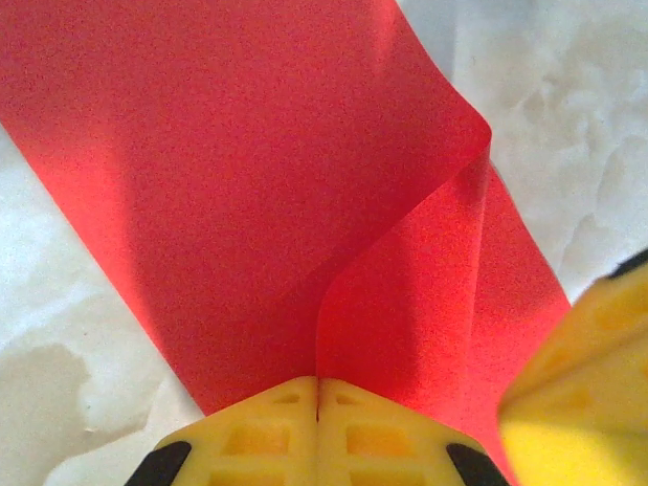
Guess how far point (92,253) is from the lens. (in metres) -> The photo places point (92,253) at a depth of 0.084 m.
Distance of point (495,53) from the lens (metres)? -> The depth of point (495,53) is 0.121 m.
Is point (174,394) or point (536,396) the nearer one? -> From the camera's viewpoint, the closer of point (174,394) and point (536,396) is point (536,396).
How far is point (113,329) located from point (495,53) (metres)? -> Taking depth into account, point (113,329) and point (495,53) are 0.124 m apart.
